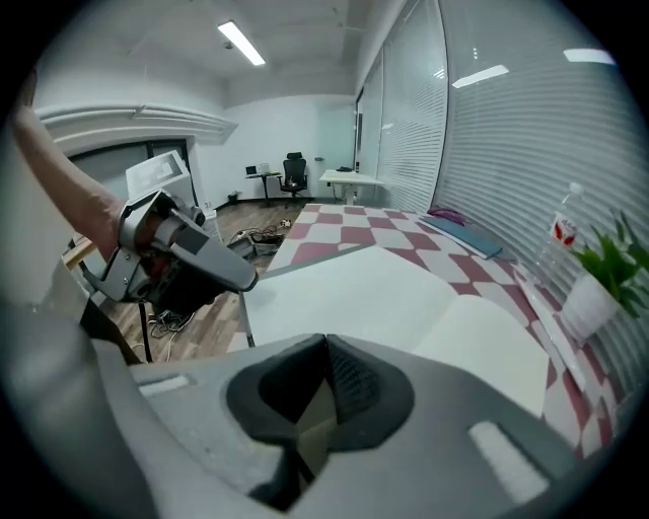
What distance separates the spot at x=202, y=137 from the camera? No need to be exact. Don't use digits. Seven feet
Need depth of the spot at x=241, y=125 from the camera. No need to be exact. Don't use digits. Nine feet
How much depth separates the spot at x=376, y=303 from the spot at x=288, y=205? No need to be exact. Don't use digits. Eleven feet
